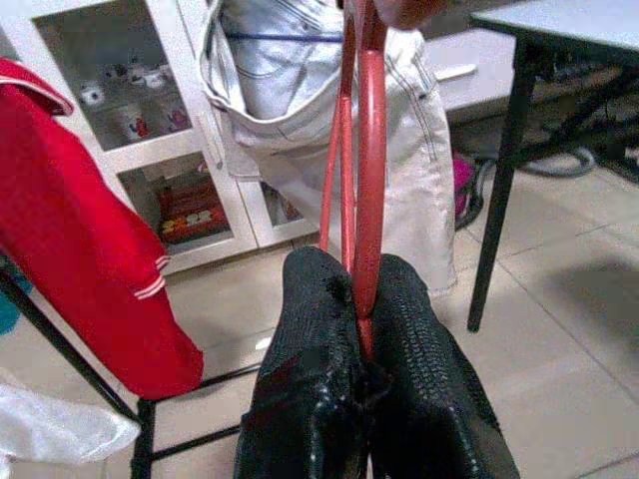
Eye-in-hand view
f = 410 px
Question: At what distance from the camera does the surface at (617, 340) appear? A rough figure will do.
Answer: approximately 0.90 m

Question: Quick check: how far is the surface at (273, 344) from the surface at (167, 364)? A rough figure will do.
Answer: approximately 0.71 m

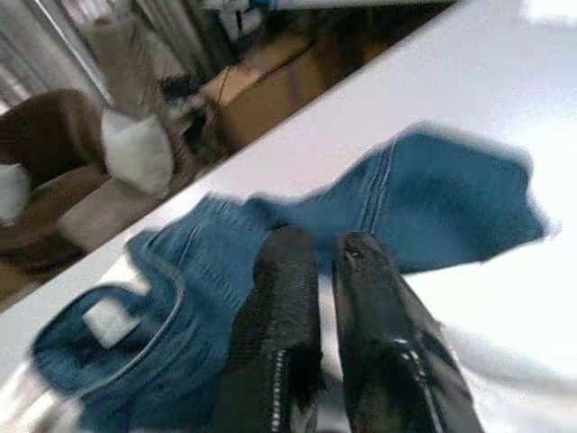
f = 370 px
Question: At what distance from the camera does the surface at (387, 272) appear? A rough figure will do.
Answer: approximately 0.07 m

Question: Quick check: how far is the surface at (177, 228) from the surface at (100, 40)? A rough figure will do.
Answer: approximately 1.06 m

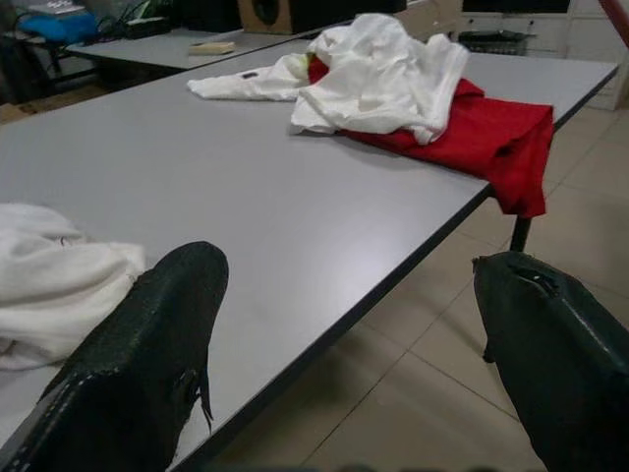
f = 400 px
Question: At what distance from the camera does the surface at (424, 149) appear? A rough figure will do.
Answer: approximately 0.41 m

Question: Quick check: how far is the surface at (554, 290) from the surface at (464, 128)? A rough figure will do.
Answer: approximately 0.40 m

